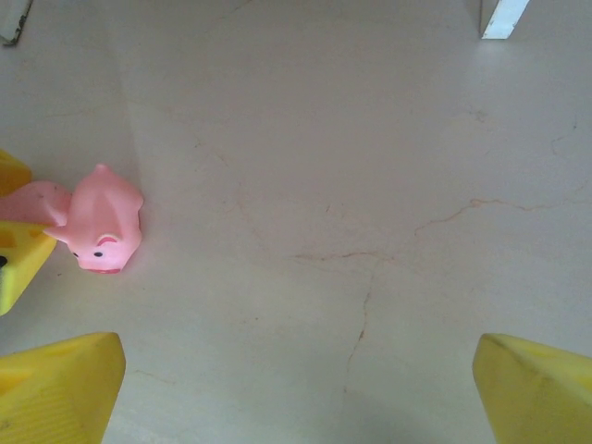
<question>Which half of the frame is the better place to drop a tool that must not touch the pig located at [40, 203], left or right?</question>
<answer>Right.</answer>
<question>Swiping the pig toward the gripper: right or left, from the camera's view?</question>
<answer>Right.</answer>
